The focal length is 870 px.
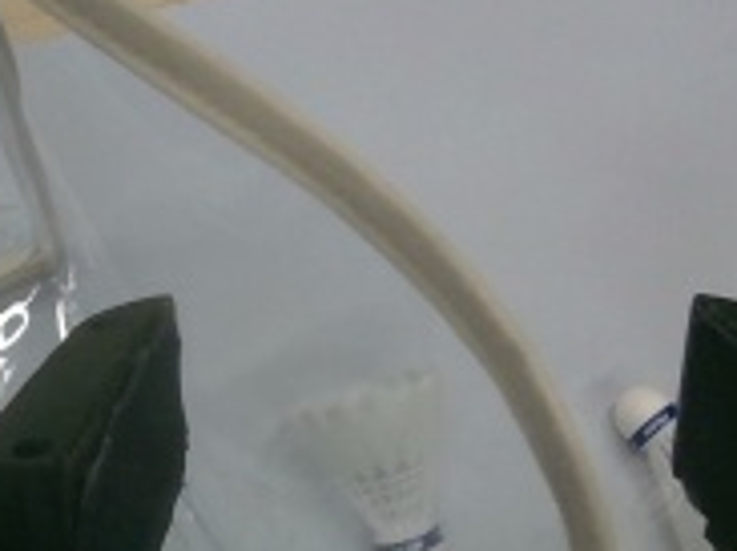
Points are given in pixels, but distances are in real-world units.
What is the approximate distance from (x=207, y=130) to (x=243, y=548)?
178mm

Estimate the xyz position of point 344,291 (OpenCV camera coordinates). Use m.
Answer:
(-0.010, 0.007, 0.370)

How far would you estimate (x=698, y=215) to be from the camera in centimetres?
45.5

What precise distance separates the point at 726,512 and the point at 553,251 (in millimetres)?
332

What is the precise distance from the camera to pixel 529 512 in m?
0.355

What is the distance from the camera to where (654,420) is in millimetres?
365

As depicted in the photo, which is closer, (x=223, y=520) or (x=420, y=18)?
(x=223, y=520)

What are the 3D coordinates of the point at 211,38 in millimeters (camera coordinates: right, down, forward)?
(-72, -109, 401)

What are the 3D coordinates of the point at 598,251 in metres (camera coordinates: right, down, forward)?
(0.110, -0.011, 0.424)

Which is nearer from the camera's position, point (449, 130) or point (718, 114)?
point (449, 130)

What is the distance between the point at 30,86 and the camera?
0.362 meters

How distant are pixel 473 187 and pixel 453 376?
0.318 ft

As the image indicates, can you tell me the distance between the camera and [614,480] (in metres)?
0.374

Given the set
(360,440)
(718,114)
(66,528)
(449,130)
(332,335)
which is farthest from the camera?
(718,114)

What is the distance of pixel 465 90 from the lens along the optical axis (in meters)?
0.438

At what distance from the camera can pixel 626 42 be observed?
491mm

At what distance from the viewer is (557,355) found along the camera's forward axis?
39.1 centimetres

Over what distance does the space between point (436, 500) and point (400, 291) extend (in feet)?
0.297

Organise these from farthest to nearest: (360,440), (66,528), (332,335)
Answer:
1. (332,335)
2. (360,440)
3. (66,528)

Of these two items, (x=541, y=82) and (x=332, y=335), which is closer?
(x=332, y=335)

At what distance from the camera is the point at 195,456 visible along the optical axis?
0.321 meters

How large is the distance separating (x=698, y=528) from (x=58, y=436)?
366 millimetres

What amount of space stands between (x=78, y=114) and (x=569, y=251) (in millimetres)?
230
